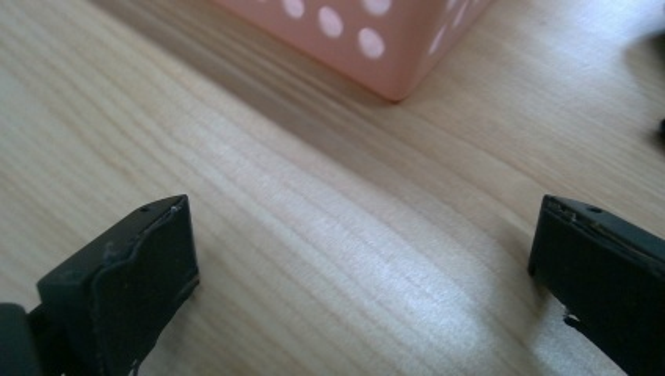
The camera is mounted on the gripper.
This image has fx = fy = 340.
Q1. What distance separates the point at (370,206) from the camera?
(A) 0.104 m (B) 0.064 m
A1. A

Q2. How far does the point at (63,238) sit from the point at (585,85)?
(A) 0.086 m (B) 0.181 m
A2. B

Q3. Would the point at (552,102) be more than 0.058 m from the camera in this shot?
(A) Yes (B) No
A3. A

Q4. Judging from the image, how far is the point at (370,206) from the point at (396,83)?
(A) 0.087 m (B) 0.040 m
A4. B

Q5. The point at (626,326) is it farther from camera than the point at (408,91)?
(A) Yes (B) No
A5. B

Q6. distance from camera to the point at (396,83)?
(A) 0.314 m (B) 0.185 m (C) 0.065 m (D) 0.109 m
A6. D

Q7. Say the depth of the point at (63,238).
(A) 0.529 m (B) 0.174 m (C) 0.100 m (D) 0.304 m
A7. C

